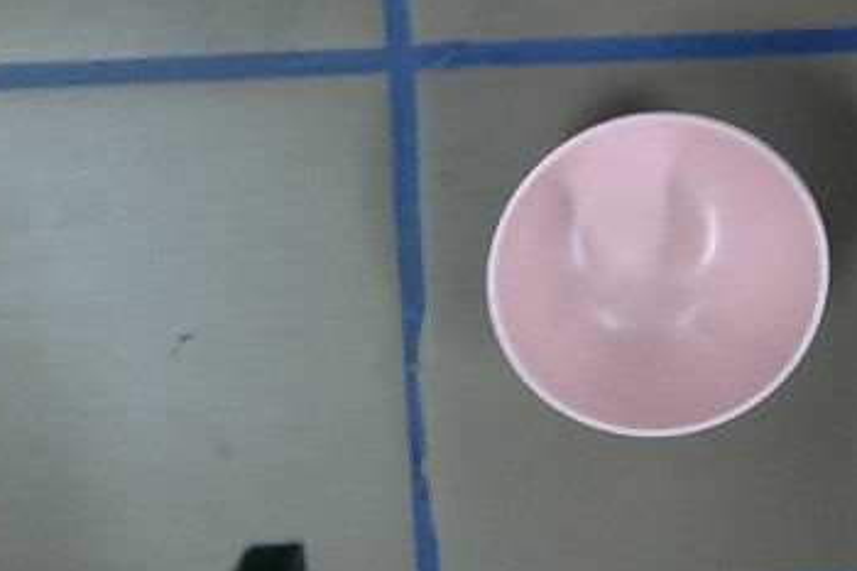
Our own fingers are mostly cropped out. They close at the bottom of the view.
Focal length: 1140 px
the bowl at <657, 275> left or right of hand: Right
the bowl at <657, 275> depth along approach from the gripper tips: 0.29 meters
